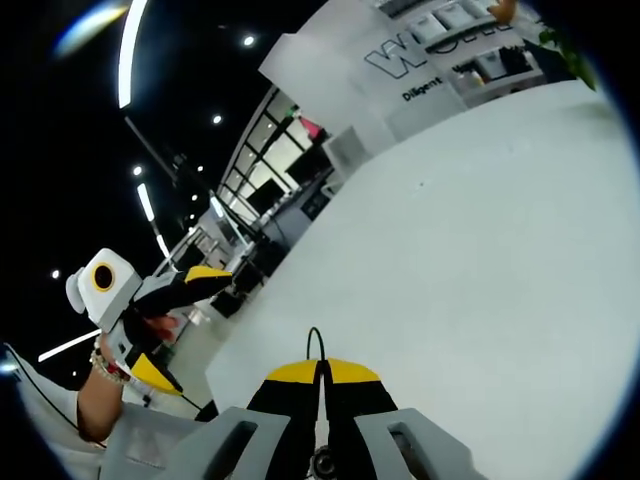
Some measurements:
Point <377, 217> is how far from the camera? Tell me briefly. The distance between the lens and point <377, 217> is 44.7cm.
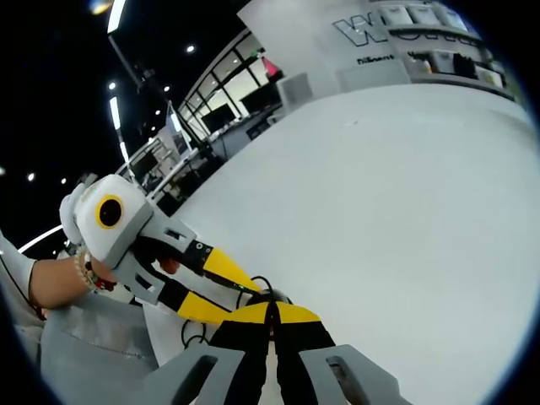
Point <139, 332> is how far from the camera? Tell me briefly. The distance between the lens and point <139, 332> is 20.3cm.
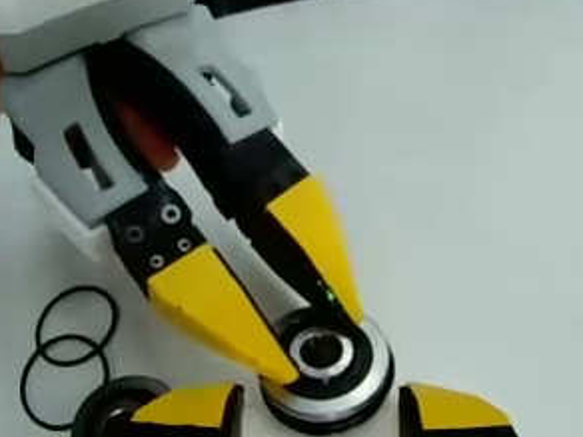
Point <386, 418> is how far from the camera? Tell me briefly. The distance between the lens and point <386, 418> is 12.4cm.
